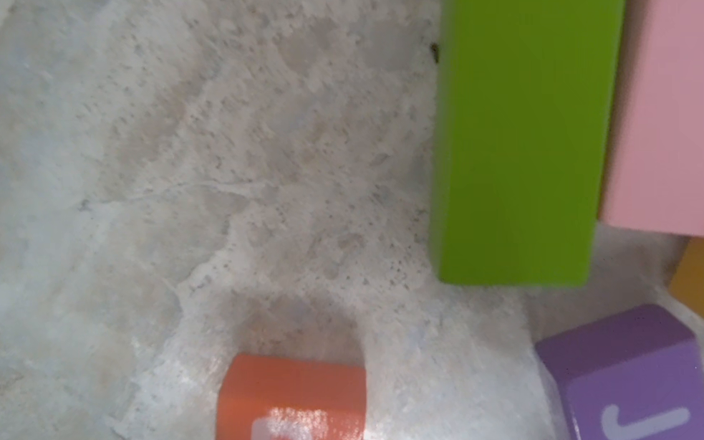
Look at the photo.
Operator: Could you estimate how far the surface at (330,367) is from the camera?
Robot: 111 mm
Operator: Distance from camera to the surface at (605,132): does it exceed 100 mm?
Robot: no
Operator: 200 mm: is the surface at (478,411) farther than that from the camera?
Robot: no
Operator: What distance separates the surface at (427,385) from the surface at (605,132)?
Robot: 65 mm
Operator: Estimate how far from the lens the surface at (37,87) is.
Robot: 102 mm
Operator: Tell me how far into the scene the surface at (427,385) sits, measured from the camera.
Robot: 113 mm
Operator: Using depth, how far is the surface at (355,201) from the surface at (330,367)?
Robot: 35 mm
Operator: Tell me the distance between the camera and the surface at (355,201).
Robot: 103 mm
